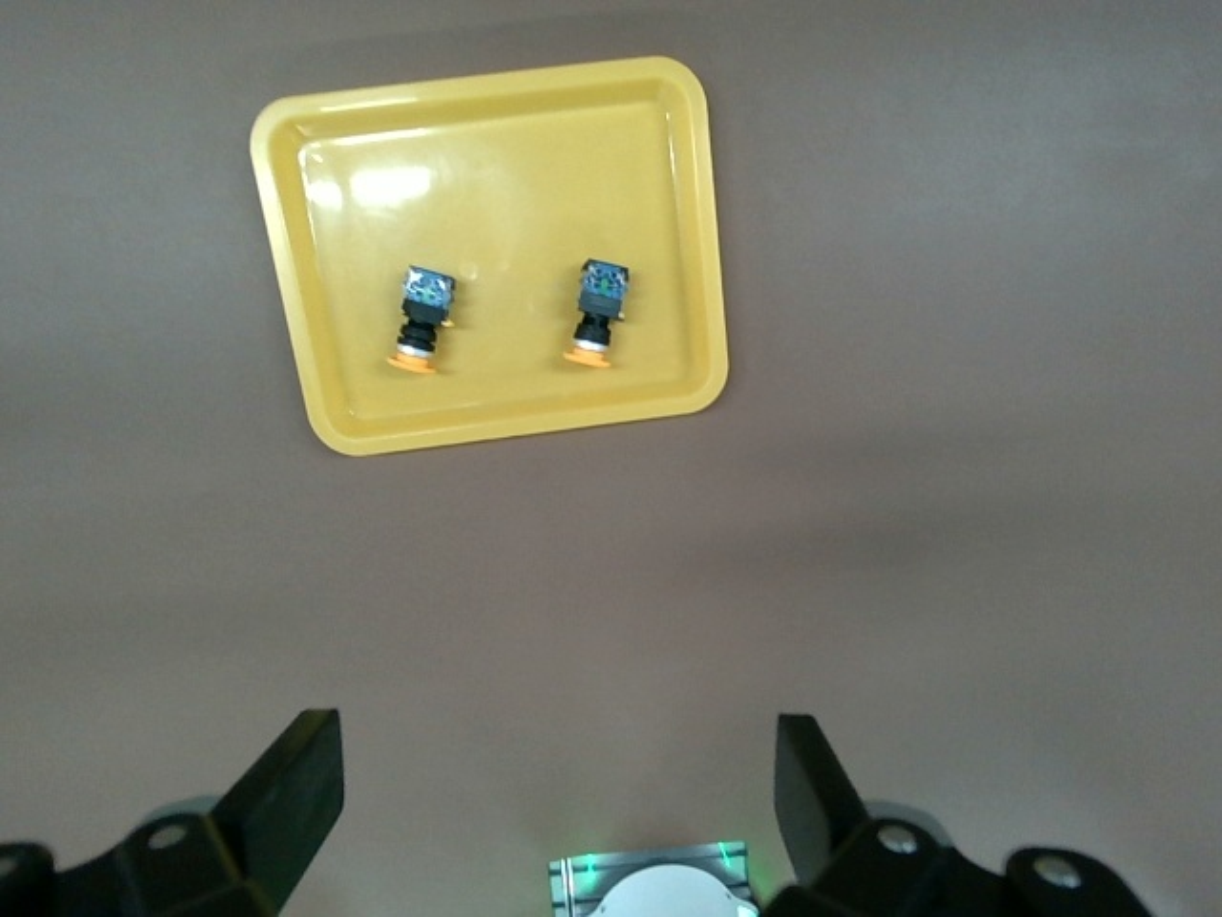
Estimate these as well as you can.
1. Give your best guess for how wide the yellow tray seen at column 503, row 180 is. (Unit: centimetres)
~33.5 cm
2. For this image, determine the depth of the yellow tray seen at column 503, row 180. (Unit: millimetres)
~573 mm
